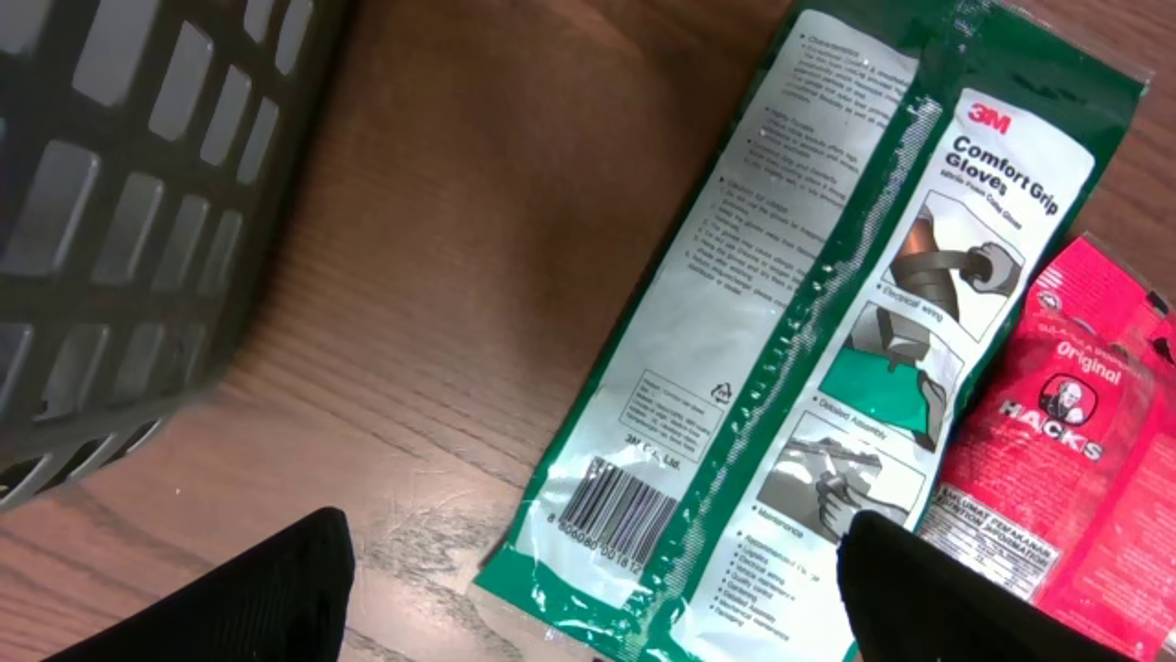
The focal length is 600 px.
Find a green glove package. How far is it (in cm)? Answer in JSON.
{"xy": [928, 129], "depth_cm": 22.2}
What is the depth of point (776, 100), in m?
0.229
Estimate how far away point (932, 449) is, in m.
0.220
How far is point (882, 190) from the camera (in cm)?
22.1
